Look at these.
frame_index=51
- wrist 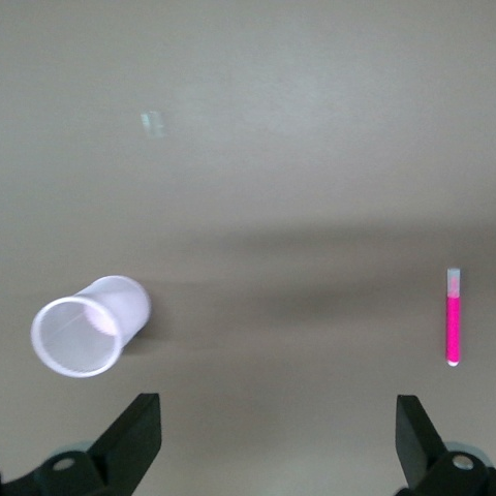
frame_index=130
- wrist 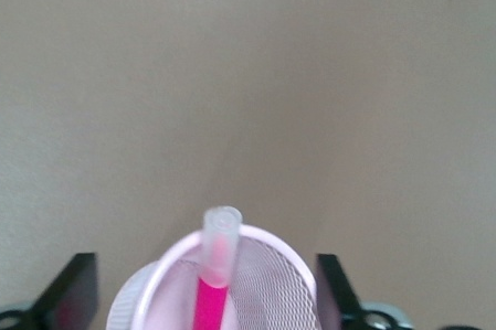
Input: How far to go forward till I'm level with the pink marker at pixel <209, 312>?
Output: ~30 millimeters
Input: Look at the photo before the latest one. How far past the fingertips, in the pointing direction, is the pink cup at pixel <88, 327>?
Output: ~330 millimeters
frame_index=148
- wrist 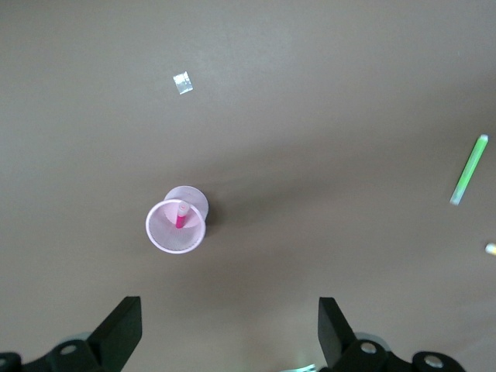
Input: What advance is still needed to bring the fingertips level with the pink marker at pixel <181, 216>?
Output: ~327 millimeters
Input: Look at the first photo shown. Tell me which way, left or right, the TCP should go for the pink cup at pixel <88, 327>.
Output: Left
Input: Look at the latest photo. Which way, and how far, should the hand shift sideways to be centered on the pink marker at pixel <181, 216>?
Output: Left 104 millimeters
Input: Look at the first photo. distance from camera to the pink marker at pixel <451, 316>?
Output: ~516 millimeters
